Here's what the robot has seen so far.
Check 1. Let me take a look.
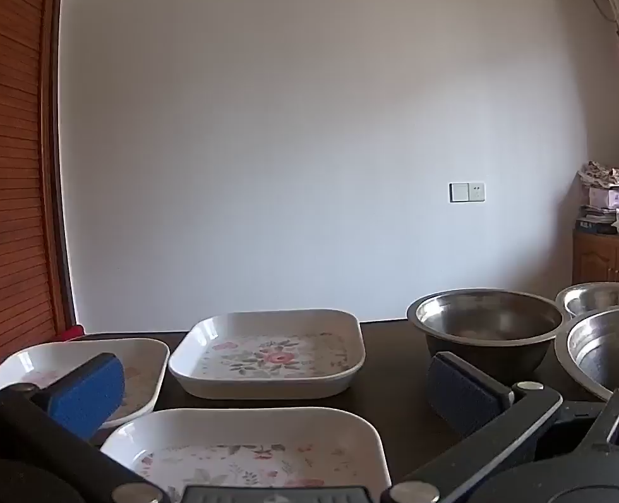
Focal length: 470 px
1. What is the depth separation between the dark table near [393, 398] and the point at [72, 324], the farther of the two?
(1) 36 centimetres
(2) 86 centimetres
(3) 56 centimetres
(2) 86 centimetres
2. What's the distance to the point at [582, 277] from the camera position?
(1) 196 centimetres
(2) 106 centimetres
(1) 196 centimetres
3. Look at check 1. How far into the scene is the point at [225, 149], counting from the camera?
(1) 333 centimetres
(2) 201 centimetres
(2) 201 centimetres
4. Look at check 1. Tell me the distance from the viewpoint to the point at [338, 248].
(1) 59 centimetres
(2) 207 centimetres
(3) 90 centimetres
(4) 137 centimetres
(2) 207 centimetres
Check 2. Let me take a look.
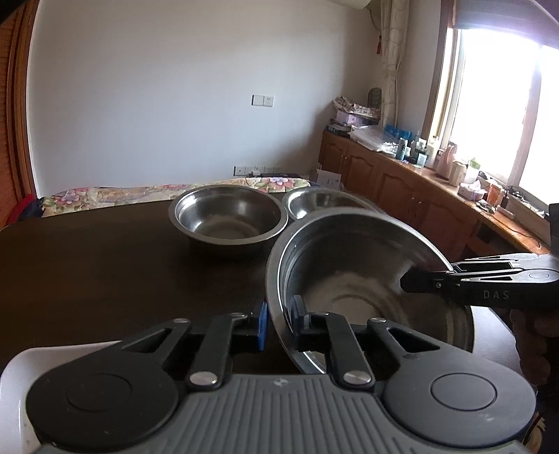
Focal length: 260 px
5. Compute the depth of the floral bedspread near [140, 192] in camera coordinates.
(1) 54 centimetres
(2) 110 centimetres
(2) 110 centimetres
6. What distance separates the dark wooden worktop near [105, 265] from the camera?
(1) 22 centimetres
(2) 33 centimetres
(1) 22 centimetres
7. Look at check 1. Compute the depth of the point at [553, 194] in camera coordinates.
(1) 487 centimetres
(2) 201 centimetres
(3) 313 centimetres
(2) 201 centimetres
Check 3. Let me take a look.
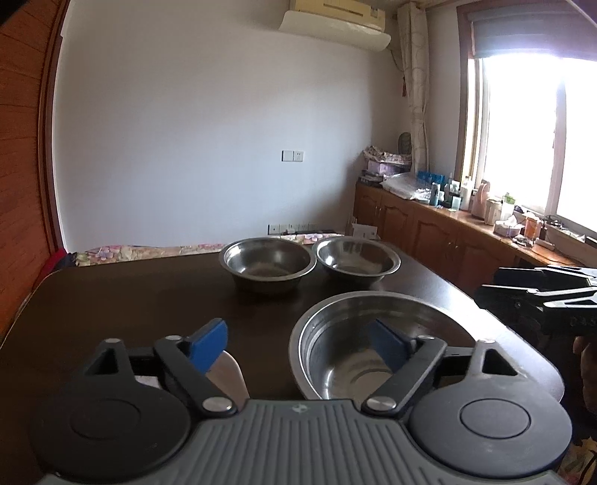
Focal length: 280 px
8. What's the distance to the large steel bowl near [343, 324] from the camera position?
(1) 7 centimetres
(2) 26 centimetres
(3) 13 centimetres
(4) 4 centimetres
(2) 26 centimetres
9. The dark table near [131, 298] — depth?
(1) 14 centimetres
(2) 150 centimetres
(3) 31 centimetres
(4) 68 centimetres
(3) 31 centimetres
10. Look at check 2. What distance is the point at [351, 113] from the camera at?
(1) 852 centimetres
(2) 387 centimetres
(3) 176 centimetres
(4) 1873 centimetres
(3) 176 centimetres
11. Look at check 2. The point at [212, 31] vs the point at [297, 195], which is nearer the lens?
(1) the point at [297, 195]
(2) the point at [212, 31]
(1) the point at [297, 195]
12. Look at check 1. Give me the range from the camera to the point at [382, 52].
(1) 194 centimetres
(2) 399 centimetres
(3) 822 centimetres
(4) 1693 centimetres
(1) 194 centimetres
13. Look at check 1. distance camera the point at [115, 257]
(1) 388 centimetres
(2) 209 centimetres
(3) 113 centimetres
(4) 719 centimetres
(2) 209 centimetres
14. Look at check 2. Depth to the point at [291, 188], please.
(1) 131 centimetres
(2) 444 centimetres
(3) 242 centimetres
(1) 131 centimetres
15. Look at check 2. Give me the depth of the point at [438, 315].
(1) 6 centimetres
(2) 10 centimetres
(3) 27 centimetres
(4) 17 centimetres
(4) 17 centimetres
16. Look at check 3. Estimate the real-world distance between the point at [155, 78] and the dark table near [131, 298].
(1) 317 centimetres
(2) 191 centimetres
(2) 191 centimetres
